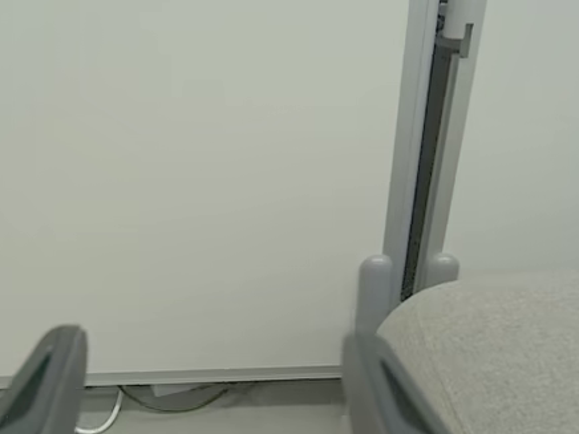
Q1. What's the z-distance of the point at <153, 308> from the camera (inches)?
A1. about 31.5 in

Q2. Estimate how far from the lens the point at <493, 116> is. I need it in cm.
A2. about 75.6 cm

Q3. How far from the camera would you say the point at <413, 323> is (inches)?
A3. about 19.5 in

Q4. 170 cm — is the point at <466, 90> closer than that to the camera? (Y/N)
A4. Y

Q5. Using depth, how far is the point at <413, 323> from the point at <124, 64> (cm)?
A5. about 40.6 cm

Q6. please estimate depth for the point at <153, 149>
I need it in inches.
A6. about 28.6 in

